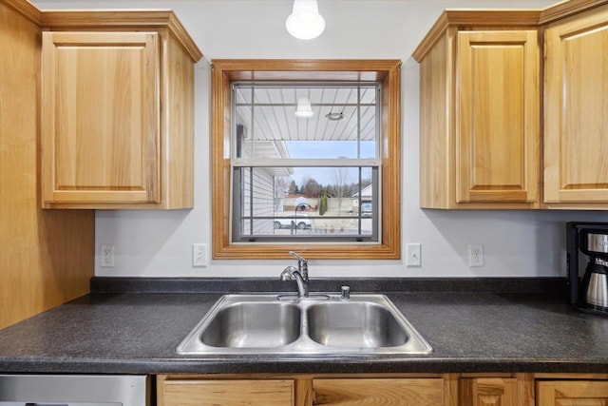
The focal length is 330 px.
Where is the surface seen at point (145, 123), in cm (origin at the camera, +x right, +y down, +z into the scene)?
(-65, -33, 137)

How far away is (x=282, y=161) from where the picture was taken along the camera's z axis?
73.9 inches

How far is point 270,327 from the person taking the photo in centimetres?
160

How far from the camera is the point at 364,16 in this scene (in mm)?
1757

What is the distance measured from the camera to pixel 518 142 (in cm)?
140

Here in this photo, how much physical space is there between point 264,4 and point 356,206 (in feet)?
3.94

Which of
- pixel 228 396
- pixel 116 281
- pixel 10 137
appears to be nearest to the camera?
pixel 228 396

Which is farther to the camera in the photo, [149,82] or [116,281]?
[116,281]

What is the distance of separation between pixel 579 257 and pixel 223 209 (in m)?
1.81

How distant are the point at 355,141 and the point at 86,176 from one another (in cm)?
135

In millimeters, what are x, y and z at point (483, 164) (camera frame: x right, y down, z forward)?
(743, -162, 1387)

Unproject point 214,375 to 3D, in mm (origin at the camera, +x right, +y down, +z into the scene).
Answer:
(-278, 532, 1034)

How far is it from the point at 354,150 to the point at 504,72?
0.81m

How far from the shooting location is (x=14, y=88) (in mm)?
1269

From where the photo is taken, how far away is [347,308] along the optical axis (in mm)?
1594

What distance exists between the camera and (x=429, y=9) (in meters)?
1.76

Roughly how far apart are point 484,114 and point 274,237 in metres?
1.22

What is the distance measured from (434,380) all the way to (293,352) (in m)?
0.45

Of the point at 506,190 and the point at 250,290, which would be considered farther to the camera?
the point at 250,290

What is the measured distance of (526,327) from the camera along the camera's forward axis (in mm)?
1263

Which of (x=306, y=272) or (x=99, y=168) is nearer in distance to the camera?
(x=99, y=168)

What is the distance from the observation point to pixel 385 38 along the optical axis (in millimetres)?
1768

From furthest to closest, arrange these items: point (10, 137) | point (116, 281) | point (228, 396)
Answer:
point (116, 281) → point (10, 137) → point (228, 396)
